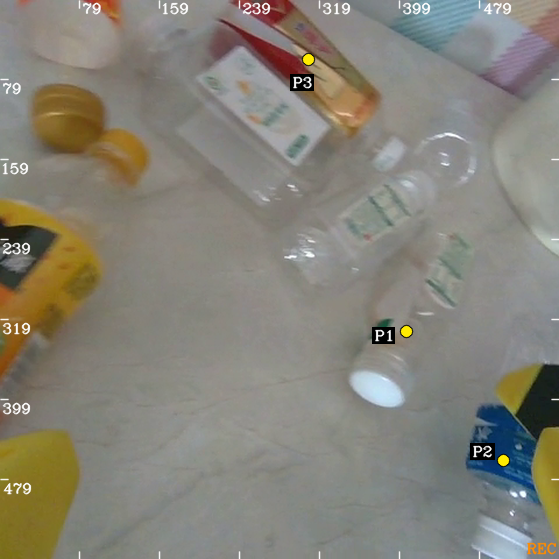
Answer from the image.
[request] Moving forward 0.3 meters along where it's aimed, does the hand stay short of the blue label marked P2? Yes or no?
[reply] No
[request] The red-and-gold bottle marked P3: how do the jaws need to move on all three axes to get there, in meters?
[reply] Right 0.006 meters; up 0.072 meters; forward 0.320 meters
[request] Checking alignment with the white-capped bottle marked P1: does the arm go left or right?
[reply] Right
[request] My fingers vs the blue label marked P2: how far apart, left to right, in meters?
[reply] Right 0.125 meters
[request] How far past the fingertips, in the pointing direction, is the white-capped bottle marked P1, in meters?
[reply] 0.196 meters
